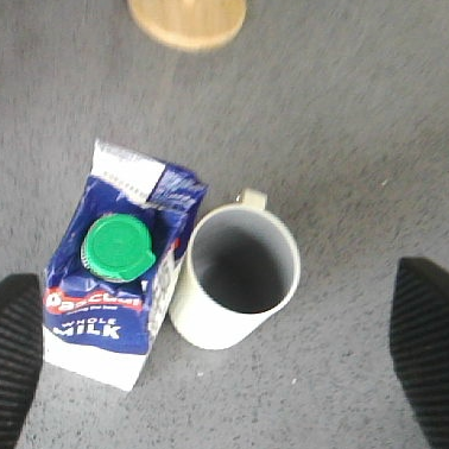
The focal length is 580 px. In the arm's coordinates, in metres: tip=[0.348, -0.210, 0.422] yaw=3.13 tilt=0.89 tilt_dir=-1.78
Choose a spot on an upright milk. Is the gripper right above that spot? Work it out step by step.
Upright milk: pixel (121, 277)
Spot straight below the gripper: (90, 439)
Error right in the image ≈ -0.009 m (as if seen from straight overhead; perspective puts the point's pixel right of the landing spot)
Error up in the image ≈ 0.059 m
Image right, in the arm's axes = (cos(yaw), sin(yaw)) = (cos(3.13), sin(3.13)) = (-1.000, 0.012)
Image up, in the arm's axes = (-sin(yaw), cos(yaw)) = (-0.012, -1.000)
Move = error right × image right + error up × image up = -0.009 × (-1.000, 0.012) + 0.059 × (-0.012, -1.000) = (0.008, -0.059) m
Target = tip + move = (0.348, -0.210) + (0.008, -0.059) = (0.356, -0.269) m
Length of the move = √(0.008² + (-0.059)²) = 0.060 m
Lined up (within 0.02 m)? 0.060 ≥ 0.02, so no
